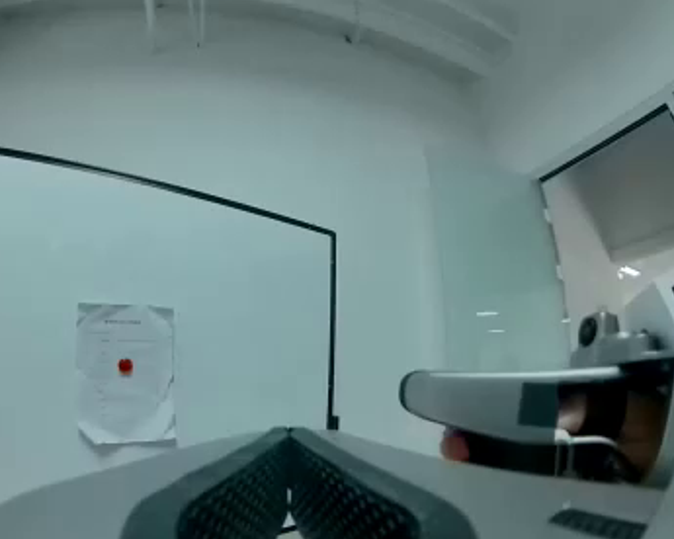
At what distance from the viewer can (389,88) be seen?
1.858m

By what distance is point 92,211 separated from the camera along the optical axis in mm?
502

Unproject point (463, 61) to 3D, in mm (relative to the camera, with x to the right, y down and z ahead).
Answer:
(965, -1496, 1880)

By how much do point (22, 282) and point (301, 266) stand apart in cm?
68.6

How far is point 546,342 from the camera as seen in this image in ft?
5.375

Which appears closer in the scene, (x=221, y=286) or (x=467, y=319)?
(x=221, y=286)

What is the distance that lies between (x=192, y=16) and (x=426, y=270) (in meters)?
1.977

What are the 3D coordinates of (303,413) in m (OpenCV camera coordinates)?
(-0.082, 0.393, 0.750)

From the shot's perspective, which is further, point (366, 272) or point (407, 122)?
point (407, 122)

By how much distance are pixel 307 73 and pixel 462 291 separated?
5.078ft

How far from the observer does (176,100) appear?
49.07 inches

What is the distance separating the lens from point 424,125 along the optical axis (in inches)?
74.10

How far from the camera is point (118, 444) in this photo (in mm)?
446

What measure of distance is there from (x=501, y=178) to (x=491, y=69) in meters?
0.897

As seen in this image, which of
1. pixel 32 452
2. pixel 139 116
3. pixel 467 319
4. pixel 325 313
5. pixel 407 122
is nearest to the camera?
pixel 32 452

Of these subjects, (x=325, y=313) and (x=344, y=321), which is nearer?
(x=325, y=313)

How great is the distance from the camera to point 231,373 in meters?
0.643

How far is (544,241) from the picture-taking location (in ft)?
6.002

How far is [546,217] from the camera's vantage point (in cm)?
188.3

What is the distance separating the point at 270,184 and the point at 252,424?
106.0 cm

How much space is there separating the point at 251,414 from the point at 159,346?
281mm

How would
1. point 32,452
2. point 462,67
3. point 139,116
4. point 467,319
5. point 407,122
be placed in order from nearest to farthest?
point 32,452, point 139,116, point 467,319, point 407,122, point 462,67

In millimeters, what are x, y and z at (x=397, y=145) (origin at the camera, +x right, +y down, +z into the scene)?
(377, -744, 1730)
